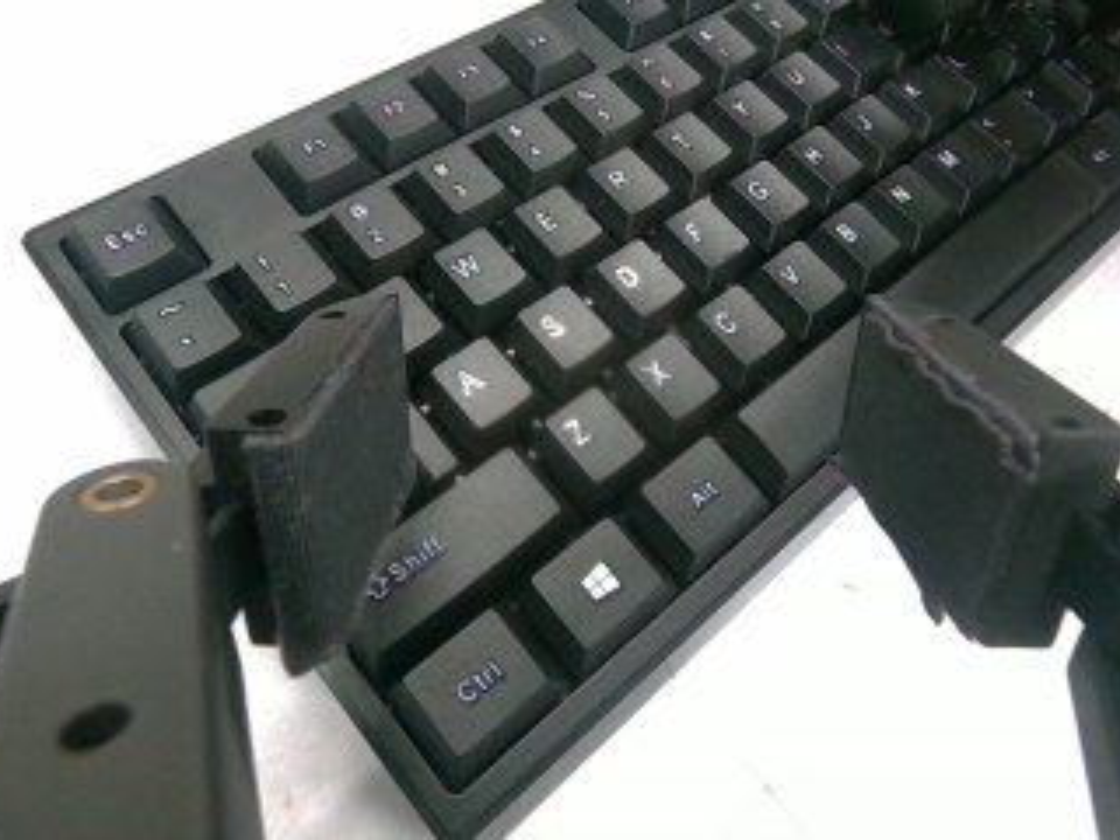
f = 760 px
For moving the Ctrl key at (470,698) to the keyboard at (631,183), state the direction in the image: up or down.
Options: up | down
up
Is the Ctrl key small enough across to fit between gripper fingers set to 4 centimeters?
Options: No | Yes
Yes
